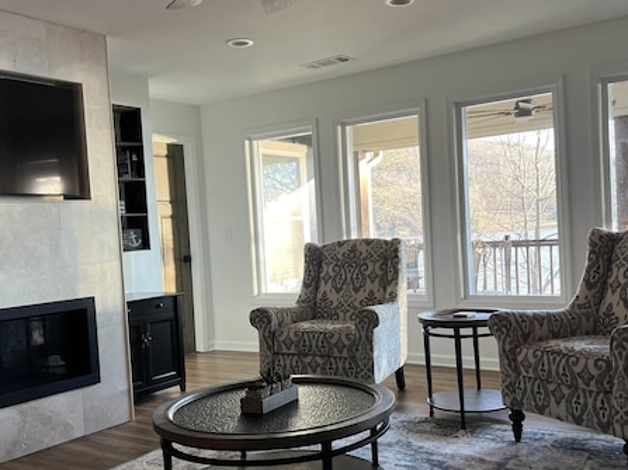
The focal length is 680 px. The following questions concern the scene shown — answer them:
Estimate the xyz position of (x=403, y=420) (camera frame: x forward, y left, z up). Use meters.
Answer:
(3.83, -0.51, -1.05)

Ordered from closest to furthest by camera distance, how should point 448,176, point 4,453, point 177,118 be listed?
point 4,453, point 448,176, point 177,118

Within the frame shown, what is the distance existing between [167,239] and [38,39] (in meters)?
2.94

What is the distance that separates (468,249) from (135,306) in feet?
8.25

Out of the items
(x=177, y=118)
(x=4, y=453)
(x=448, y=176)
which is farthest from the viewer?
(x=177, y=118)

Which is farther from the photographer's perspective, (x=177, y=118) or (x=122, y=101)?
(x=177, y=118)

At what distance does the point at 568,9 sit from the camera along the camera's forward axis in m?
4.22

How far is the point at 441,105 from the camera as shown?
5281mm

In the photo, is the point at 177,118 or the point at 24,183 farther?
the point at 177,118

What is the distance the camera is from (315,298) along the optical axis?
485cm

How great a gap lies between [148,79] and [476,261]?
118 inches

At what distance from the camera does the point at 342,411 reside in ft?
8.39

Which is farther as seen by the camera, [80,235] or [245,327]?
[245,327]

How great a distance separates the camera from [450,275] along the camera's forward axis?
5287 millimetres

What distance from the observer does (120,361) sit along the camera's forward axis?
168 inches

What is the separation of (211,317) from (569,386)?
4.35 m

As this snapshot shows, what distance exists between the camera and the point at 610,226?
462 cm

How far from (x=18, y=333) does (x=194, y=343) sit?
3.02 meters

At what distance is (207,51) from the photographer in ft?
15.7

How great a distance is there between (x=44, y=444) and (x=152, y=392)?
39.0 inches

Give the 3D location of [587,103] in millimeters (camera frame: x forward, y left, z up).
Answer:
(4649, -1868, 899)

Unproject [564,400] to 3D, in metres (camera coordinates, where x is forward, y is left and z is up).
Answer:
(3.06, -1.14, -0.76)

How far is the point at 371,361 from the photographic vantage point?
398cm
